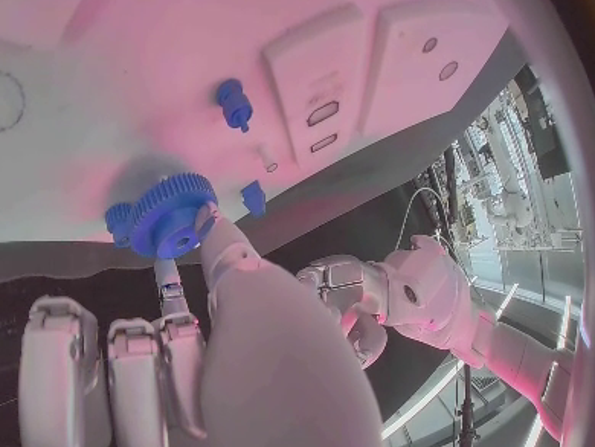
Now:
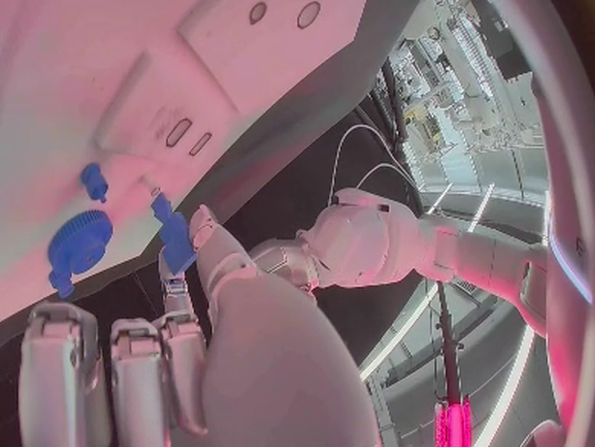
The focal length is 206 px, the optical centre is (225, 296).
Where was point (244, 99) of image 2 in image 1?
[372, 120]
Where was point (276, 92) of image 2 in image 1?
[390, 129]
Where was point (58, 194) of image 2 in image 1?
[187, 87]
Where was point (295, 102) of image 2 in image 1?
[390, 149]
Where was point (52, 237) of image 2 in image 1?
[141, 151]
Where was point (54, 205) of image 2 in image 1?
[172, 99]
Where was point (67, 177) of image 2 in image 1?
[210, 73]
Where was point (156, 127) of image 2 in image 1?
[315, 90]
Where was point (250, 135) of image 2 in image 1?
[347, 163]
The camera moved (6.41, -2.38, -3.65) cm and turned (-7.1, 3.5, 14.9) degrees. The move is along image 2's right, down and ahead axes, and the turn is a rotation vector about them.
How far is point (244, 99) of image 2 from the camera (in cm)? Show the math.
In image 1: (372, 120)
Lens distortion: too large to triangulate
Estimated depth: about 15.1 cm
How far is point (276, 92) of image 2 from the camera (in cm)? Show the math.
In image 1: (390, 129)
Lens distortion: too large to triangulate
Estimated depth: about 16.9 cm
